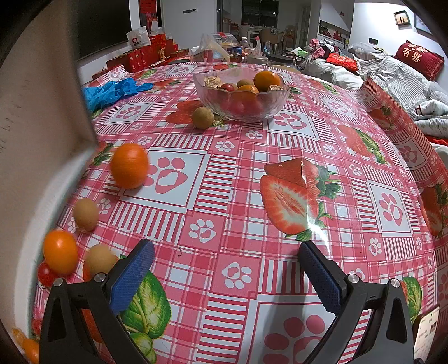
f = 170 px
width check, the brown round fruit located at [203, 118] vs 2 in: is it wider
No.
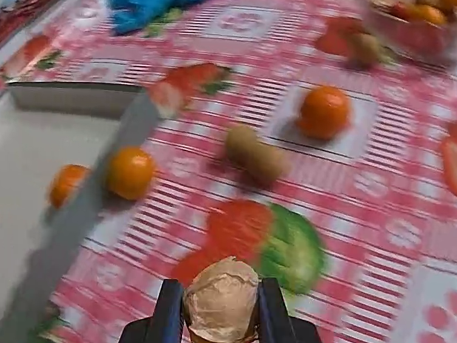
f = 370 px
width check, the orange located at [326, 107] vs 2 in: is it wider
No.
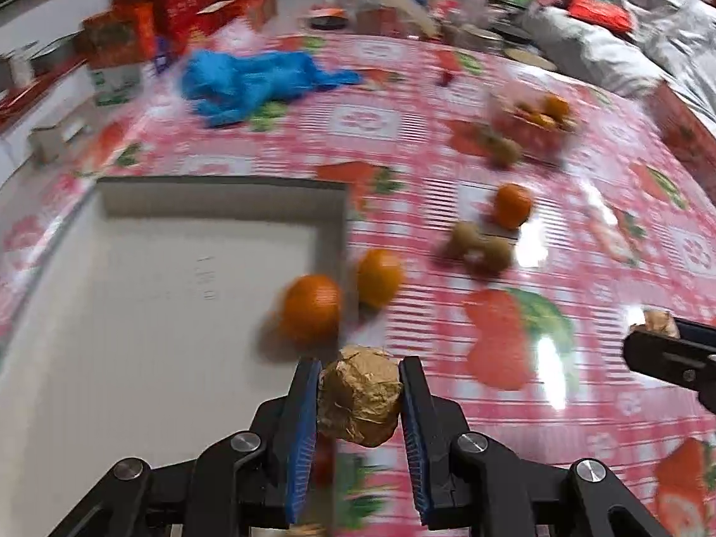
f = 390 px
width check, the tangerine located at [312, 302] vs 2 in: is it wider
No.
